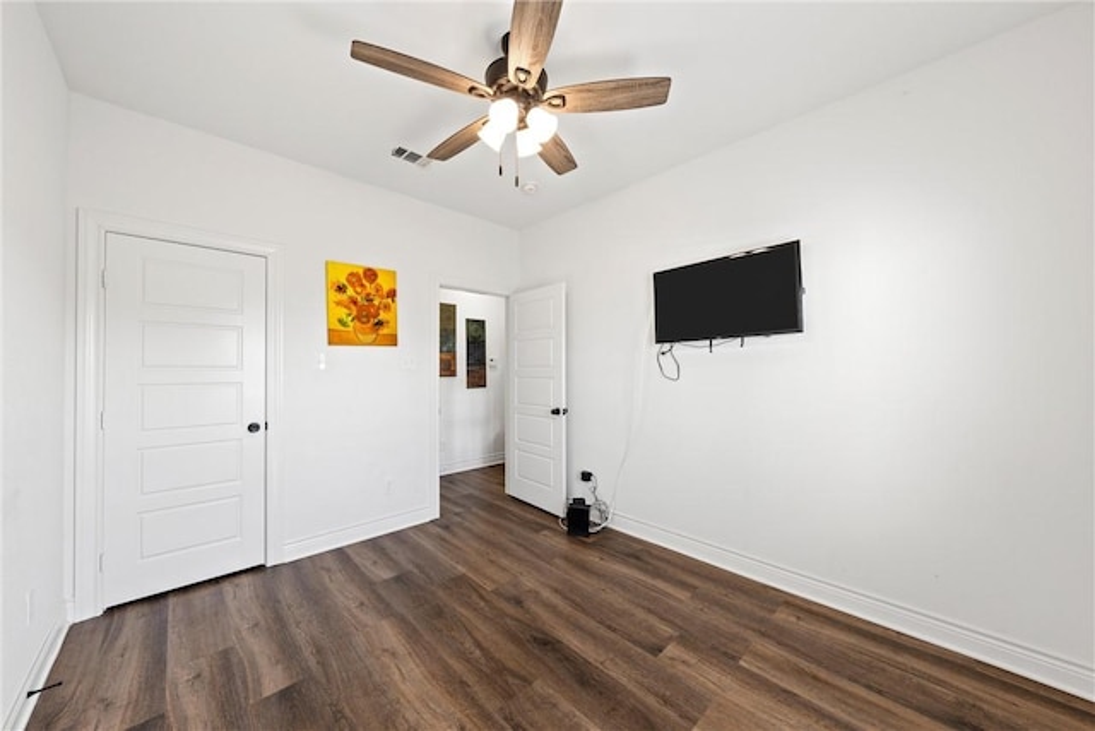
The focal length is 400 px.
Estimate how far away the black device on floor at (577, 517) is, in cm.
326.0
